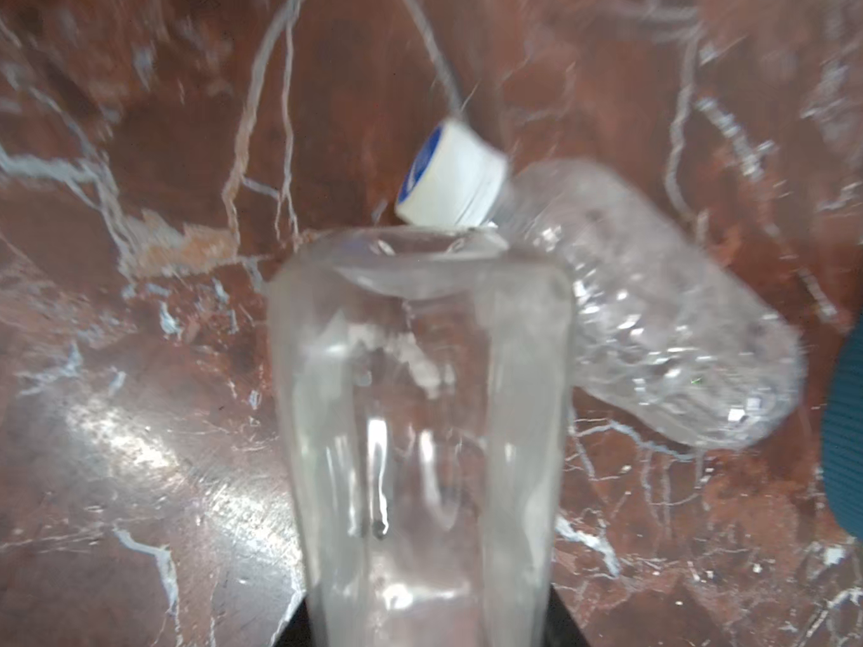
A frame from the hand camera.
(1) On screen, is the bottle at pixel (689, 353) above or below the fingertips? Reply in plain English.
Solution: The bottle at pixel (689, 353) appears above the fingertips in the frame.
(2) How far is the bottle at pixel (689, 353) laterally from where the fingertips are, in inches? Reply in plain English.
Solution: Roughly 3.4in right for the bottle at pixel (689, 353).
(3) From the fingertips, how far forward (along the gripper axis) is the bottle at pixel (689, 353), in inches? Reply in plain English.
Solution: Looks like 2.4in.
